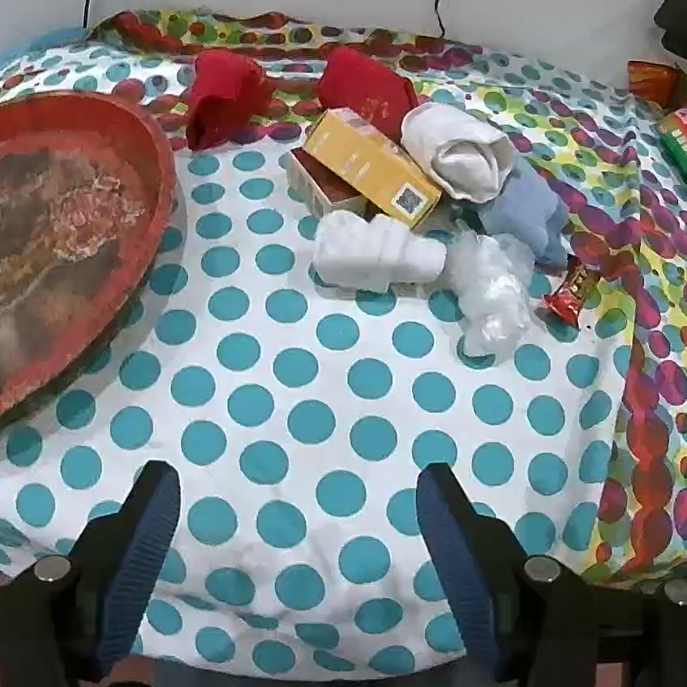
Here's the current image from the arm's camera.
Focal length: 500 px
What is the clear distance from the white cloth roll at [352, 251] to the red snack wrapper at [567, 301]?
about 70mm
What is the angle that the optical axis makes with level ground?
about 60°
